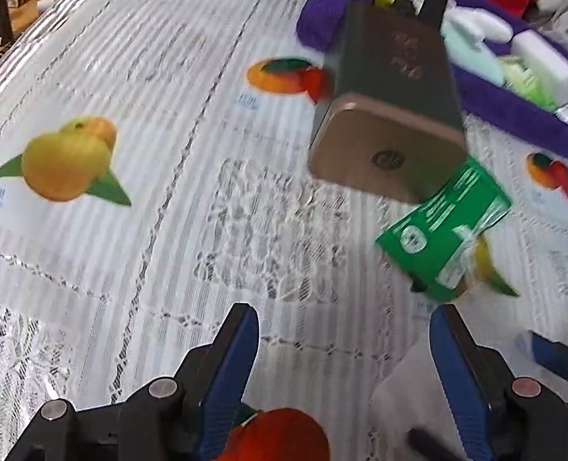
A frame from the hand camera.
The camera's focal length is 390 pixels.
How far away from the viewer does the point at <218, 189> sit?
A: 8 inches B: 2 inches C: 4 inches
Answer: A
From this vantage point, how far off is the point at <24, 179>?
A: 7 inches B: 5 inches
Answer: A
Let me know the depth of the point at <474, 430>.
A: 1 inch B: 3 inches C: 2 inches
Answer: B
How far is the point at <537, 295> located from the point at <24, 179>?
A: 13 inches B: 28 inches
Answer: A
How far is the point at <218, 189> away from the point at <474, 430>?
A: 5 inches B: 14 inches C: 10 inches D: 7 inches
Answer: D
Please report the distance between the lens and the point at <470, 125>.
A: 6 inches B: 24 inches C: 48 inches D: 12 inches
Answer: D
Work out how far the point at <406, 303> is from the point at <470, 125>.
A: 7 inches B: 15 inches
Answer: A
Let me know the depth of the point at <93, 189>.
A: 8 inches B: 14 inches
Answer: A
